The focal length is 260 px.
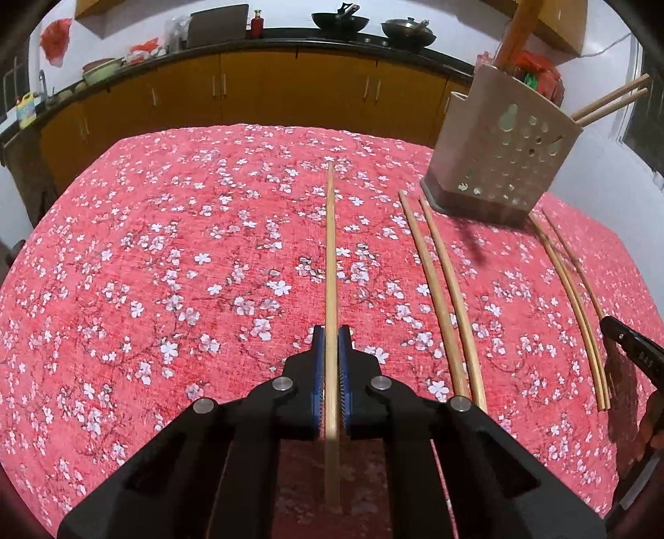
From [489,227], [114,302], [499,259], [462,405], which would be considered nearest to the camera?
[462,405]

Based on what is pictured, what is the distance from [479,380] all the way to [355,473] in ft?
0.270

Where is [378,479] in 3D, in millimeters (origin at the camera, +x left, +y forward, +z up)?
(-21, 85, -95)

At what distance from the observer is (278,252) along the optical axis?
16.3 centimetres

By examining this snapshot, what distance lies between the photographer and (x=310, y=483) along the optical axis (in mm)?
82

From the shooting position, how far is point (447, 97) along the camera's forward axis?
3.338 ft

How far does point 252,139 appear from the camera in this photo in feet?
0.881

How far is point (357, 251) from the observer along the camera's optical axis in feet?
0.564

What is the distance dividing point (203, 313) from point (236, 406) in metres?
0.076

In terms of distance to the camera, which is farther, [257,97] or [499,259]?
[257,97]

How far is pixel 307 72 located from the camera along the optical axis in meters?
0.942

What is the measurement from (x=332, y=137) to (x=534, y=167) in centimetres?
23.4

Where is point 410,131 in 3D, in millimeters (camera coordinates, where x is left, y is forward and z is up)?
(-430, 1196, 747)

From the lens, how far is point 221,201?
7.49 inches

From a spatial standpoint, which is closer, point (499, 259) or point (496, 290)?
point (496, 290)

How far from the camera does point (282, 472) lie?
0.276ft

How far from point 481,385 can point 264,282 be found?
0.139 metres

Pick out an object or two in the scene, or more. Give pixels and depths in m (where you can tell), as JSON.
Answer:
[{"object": "kitchen counter", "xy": [290, 40]}, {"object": "beige perforated utensil holder", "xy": [498, 165], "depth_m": 0.175}, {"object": "single wooden chopstick", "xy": [330, 257], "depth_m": 0.160}, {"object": "red floral cloth", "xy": [165, 248], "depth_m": 0.152}]
